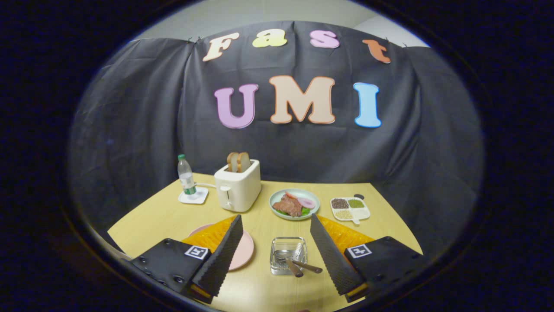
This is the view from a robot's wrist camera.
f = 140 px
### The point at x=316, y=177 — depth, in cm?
Somewhere near 80.4 centimeters.

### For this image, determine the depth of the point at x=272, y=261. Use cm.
Looks like 26.8 centimeters.

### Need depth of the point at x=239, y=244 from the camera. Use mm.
Estimated at 335 millimeters.

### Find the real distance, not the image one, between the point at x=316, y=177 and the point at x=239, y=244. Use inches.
That's roughly 23.5 inches.

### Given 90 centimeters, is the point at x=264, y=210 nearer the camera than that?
yes

